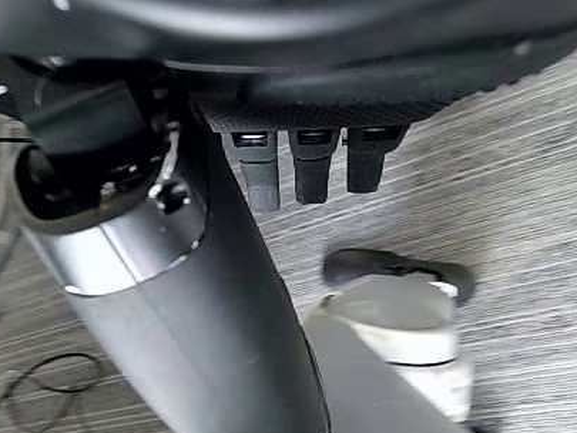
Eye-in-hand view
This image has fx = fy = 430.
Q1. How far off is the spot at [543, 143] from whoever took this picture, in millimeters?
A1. 524 millimeters

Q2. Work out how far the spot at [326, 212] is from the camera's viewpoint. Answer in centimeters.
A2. 58.9 centimeters

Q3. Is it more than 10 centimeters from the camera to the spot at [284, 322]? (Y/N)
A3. N

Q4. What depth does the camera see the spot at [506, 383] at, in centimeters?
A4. 55.6 centimeters

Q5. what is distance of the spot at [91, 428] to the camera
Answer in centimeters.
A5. 72.3 centimeters

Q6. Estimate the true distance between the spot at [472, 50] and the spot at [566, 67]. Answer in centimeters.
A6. 55.7 centimeters

